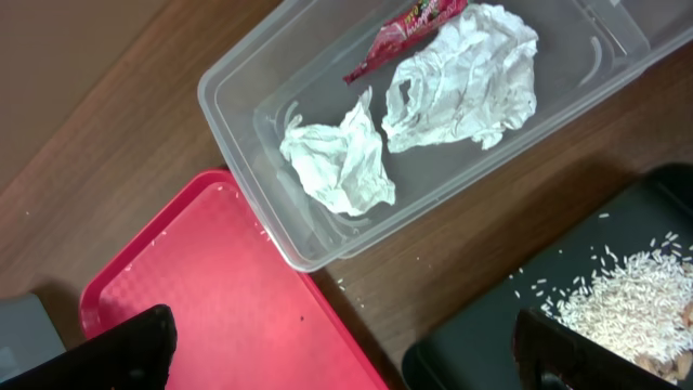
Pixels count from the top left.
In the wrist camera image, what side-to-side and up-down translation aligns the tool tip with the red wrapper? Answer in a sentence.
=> To face the red wrapper head-on, the hand should translate 5.2 cm right and 7.3 cm up.
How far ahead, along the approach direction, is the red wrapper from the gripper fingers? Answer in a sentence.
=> In the gripper's forward direction, the gap from the tips to the red wrapper measures 27.7 cm.
